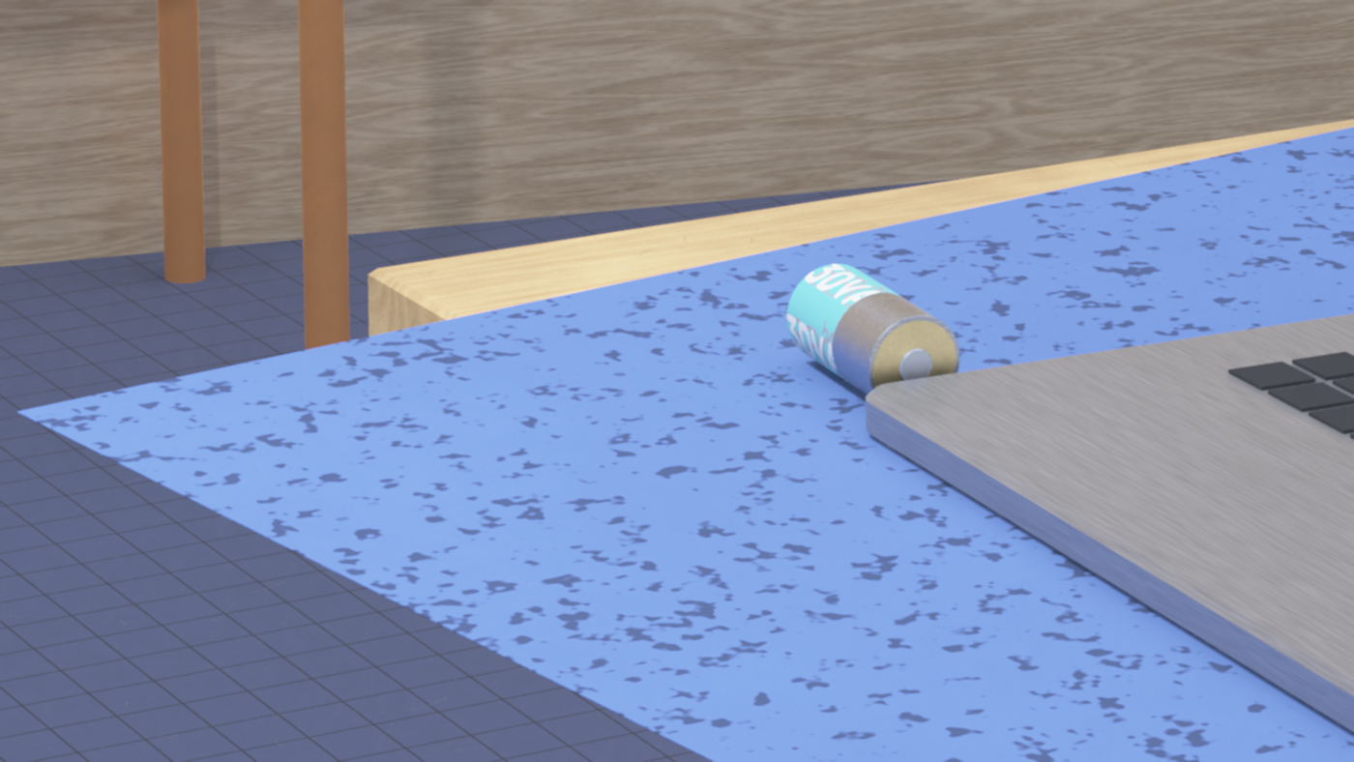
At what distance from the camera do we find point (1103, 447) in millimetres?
1301

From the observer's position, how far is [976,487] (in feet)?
4.24

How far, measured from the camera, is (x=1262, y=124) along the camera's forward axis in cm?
399.2

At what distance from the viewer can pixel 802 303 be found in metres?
1.39

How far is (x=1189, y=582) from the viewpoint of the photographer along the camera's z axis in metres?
1.21

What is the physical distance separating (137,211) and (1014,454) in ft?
8.13

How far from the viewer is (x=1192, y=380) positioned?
1.35 meters

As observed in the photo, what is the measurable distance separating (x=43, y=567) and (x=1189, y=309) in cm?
175.9

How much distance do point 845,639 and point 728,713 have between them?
2.07 inches

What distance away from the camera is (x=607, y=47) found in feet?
12.48

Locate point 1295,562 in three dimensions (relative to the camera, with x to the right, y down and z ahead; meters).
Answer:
(0.141, 0.041, 1.223)

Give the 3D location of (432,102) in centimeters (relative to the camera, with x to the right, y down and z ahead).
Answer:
(-17.2, -19.6, 377.5)

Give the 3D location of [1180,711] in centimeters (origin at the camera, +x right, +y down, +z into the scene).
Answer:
(11.0, 7.2, 116.7)

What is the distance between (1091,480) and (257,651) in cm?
175.7

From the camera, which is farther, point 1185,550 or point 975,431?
point 975,431

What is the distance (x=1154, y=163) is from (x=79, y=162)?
7.178ft

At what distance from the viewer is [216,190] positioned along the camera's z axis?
374.2cm

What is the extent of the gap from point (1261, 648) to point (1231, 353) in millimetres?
203

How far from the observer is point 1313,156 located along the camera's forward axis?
1.60 metres
